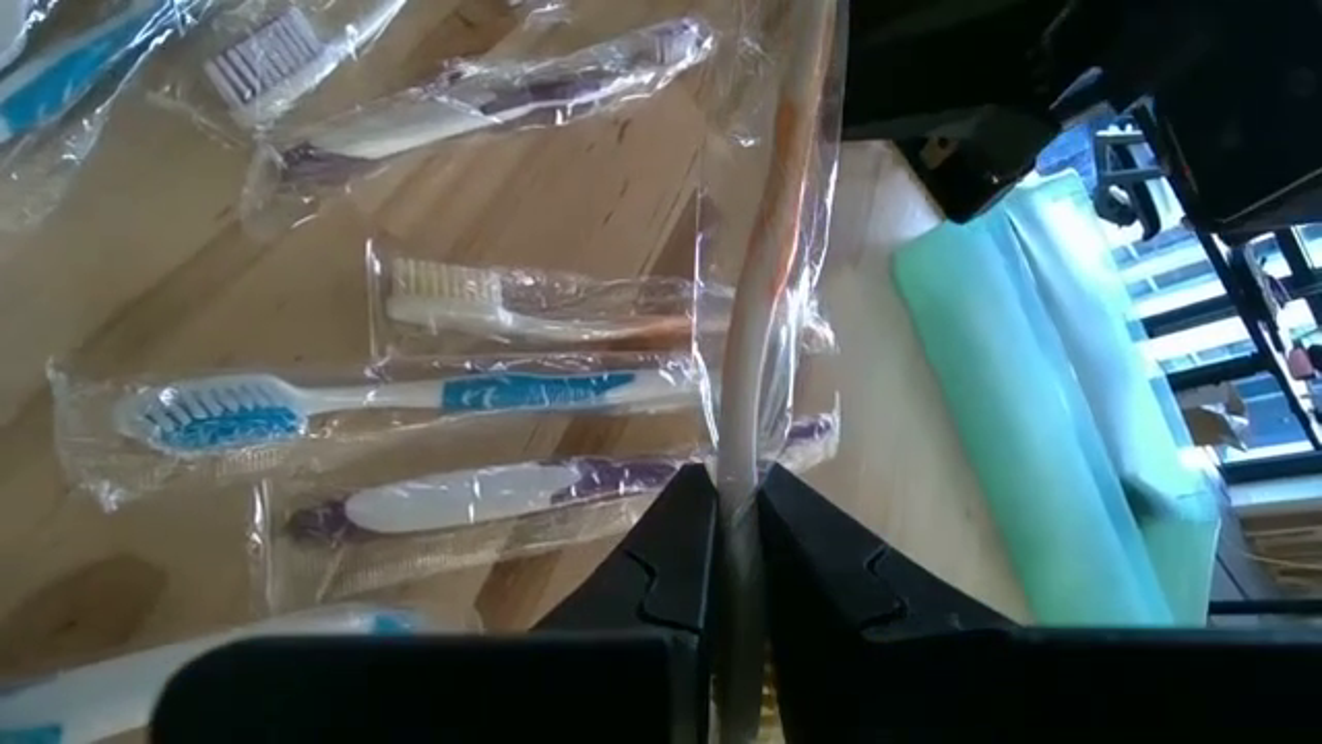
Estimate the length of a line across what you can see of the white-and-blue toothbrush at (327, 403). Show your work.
Physical size ≈ 13.8 cm
Edge pixels: (117, 424), (664, 371)
Size in the image = √((664 − 117)² + (424 − 371)²) = 550 px
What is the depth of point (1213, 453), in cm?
401.4
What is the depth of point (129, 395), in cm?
12.8
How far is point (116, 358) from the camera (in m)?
0.131
